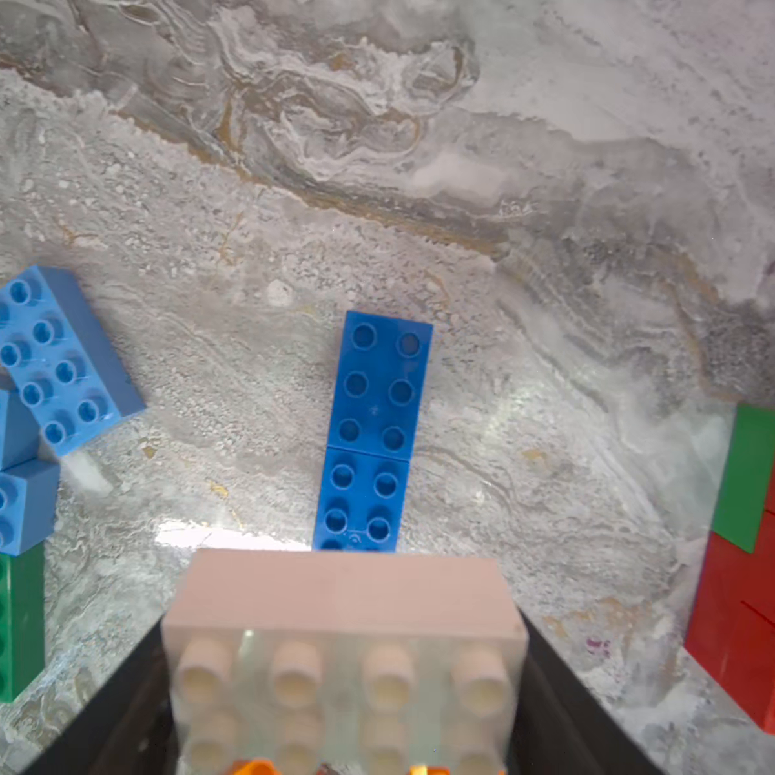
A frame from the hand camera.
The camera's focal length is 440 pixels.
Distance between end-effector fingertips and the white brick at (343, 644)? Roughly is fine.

That's about 3 centimeters.

